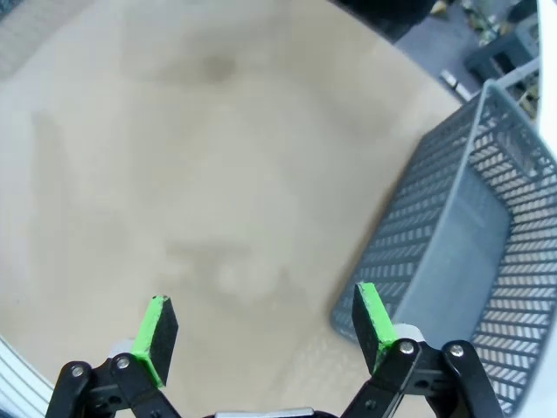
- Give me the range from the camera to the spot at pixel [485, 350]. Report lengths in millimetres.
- 309 millimetres
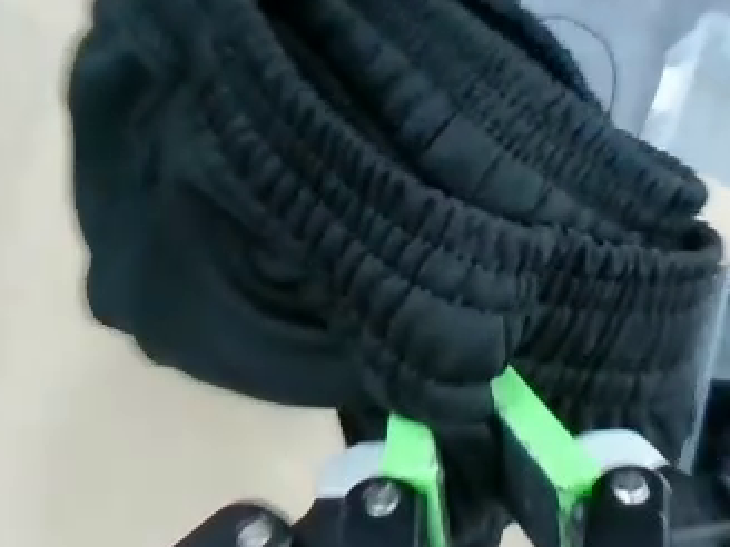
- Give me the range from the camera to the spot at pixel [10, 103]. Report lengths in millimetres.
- 533 millimetres
